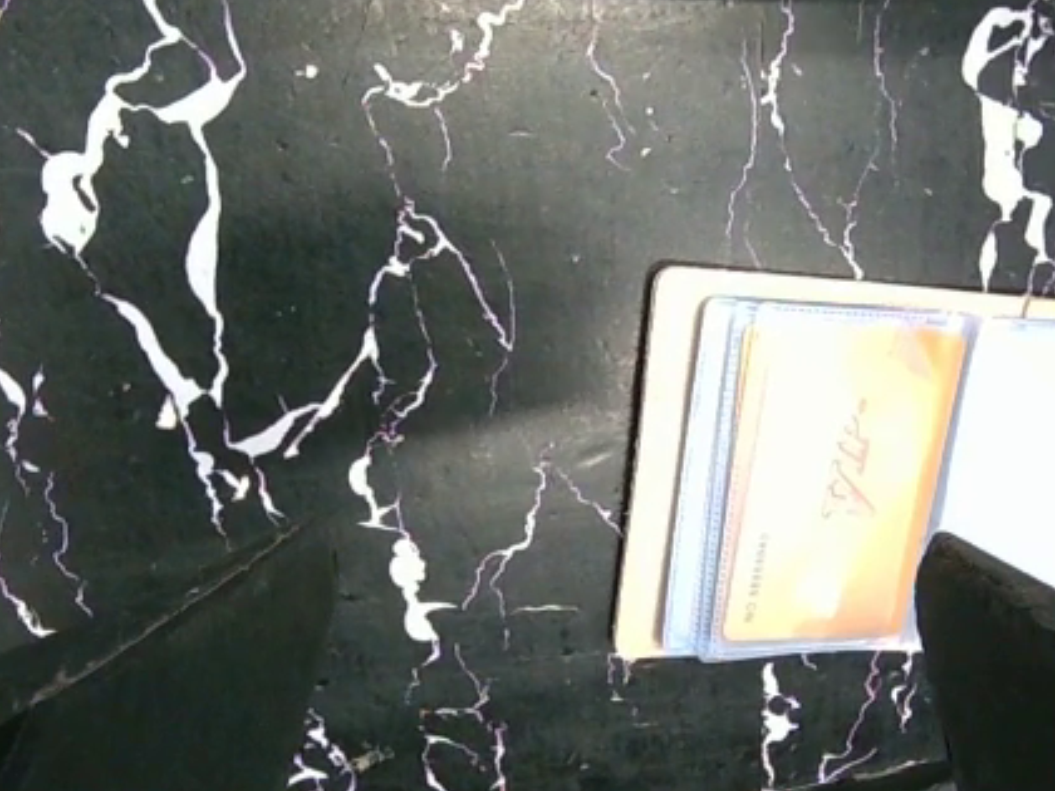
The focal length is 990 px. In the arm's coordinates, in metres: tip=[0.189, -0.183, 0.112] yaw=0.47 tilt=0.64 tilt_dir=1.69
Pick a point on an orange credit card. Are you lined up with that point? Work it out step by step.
Orange credit card: pixel (842, 415)
Going straight down, the gripper lands at: (531, 401)
Error right in the image: about 0.077 m
Error up in the image: about -0.005 m
Image right, in the arm's axes = (cos(yaw), sin(yaw)) = (cos(0.47), sin(0.47)) = (0.892, 0.453)
Image up, in the arm's axes = (-sin(yaw), cos(yaw)) = (-0.453, 0.892)
Move = error right * image right + error up * image up = 0.077 * (0.892, 0.453) + (-0.005) * (-0.453, 0.892) = (0.071, 0.030) m
Target = tip + move = (0.189, -0.183) + (0.071, 0.030) = (0.260, -0.153) m
Length of the move = sqrt(0.071^2 + 0.030^2) = 0.077 m
Lined up (within 0.02 m)? 0.077 >= 0.02, so no
